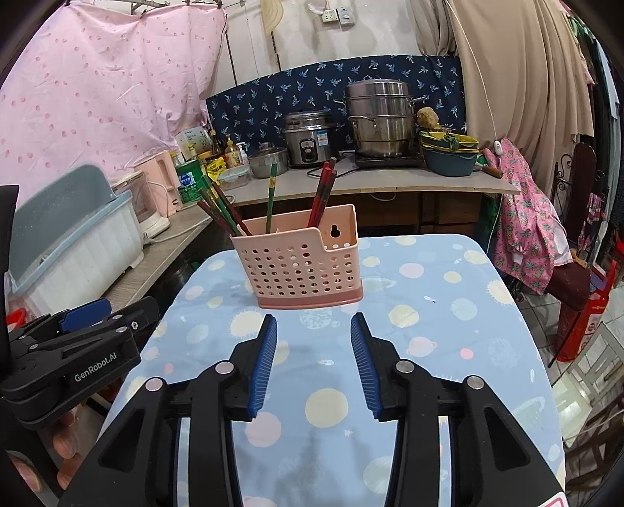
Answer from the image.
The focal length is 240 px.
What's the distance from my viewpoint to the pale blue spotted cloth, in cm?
Measured from the camera, the pale blue spotted cloth is 21.4 centimeters away.
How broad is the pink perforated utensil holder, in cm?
Edge to edge, the pink perforated utensil holder spans 17.8 centimeters.
